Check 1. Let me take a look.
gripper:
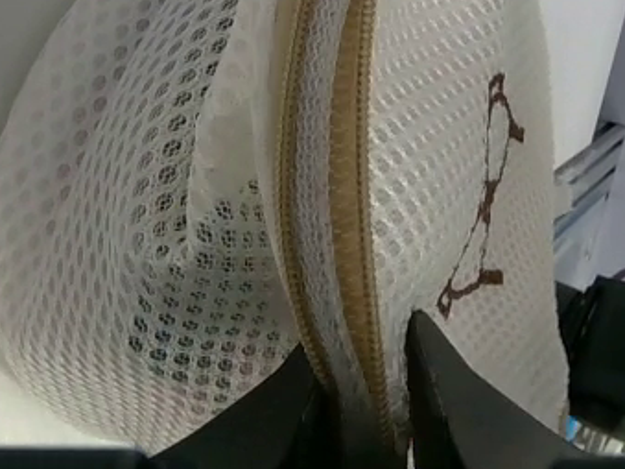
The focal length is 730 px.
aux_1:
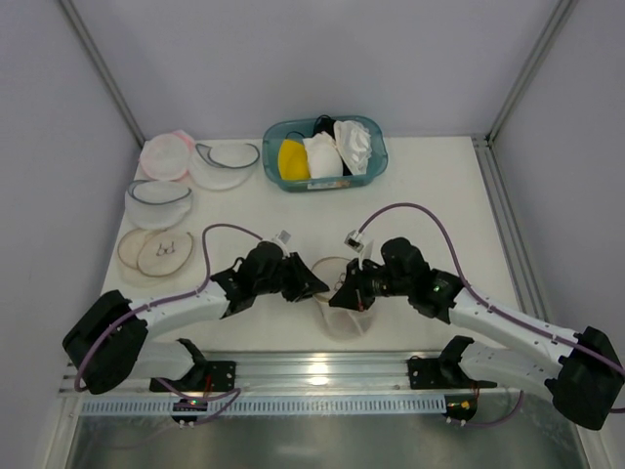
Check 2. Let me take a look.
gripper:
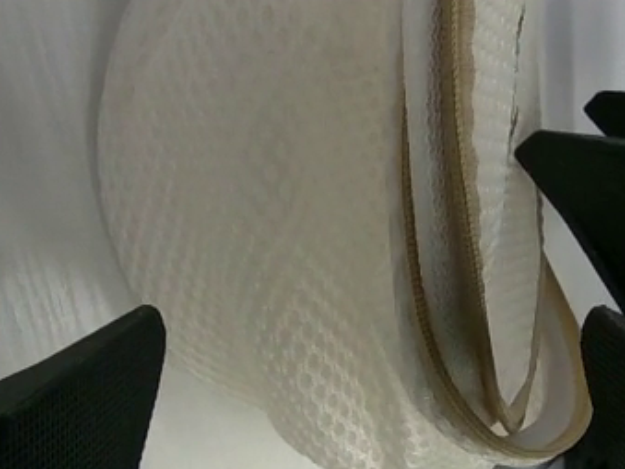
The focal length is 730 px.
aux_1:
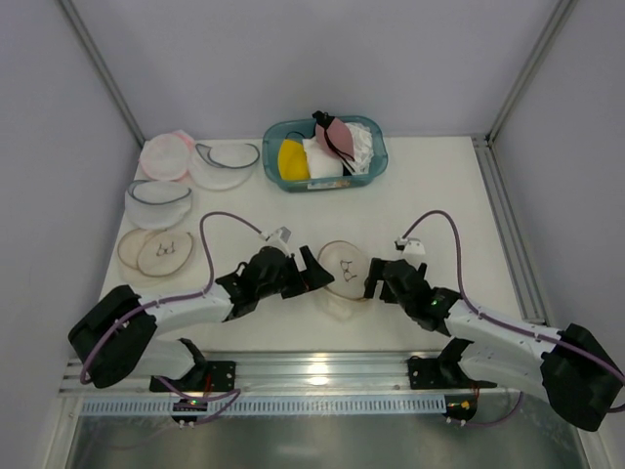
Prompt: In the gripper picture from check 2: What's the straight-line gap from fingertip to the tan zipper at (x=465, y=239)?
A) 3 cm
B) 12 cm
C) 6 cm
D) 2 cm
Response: A

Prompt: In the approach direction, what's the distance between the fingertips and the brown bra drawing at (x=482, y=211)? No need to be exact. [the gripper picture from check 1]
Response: 3 cm

